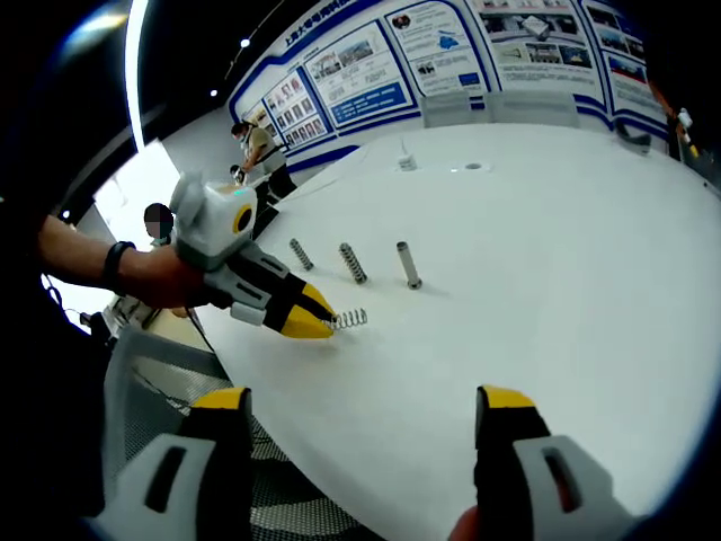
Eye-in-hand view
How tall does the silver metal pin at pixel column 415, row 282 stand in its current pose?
0.057 m
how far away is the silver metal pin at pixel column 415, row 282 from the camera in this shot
0.262 m
